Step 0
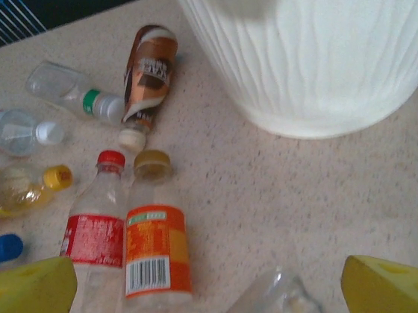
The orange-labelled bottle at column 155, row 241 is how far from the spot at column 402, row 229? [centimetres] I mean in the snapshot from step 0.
20

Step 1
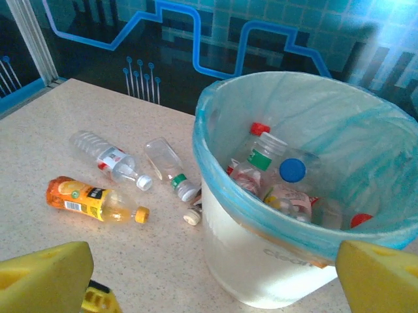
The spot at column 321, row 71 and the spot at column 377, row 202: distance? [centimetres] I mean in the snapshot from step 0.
13

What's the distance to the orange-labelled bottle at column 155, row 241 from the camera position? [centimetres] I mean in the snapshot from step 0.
24

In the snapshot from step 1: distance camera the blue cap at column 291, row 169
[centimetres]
31

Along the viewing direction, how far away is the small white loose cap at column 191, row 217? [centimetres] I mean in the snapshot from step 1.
50

